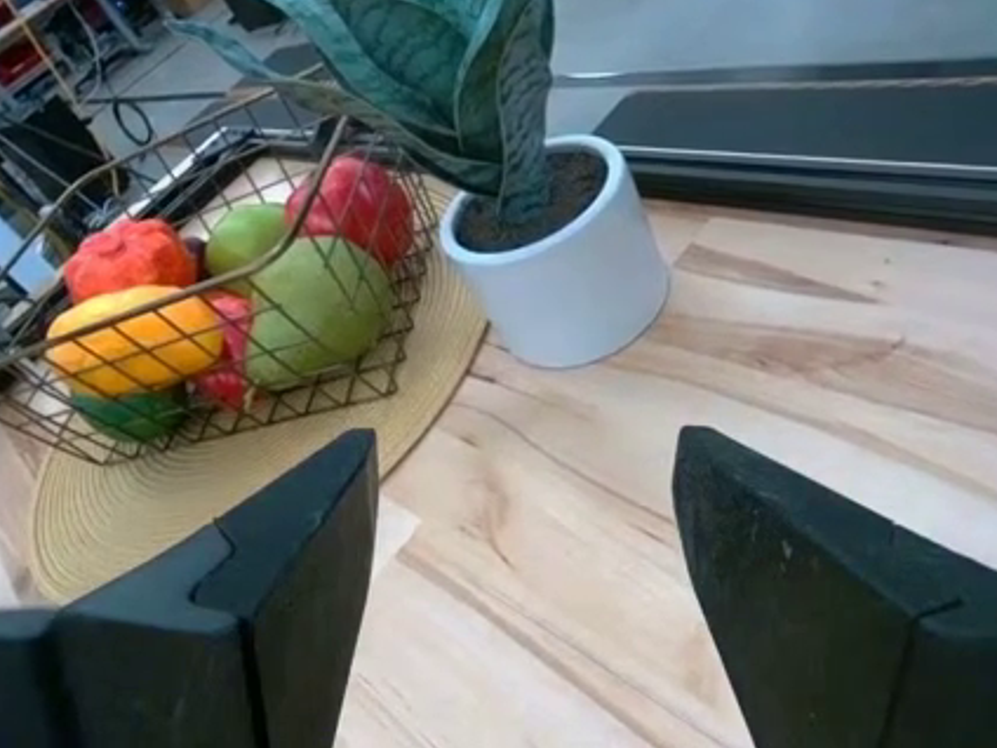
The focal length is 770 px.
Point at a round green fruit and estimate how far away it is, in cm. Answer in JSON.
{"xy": [320, 299], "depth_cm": 42.6}
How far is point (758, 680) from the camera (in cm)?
8.1
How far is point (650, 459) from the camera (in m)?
0.329
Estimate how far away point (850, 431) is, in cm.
29.6
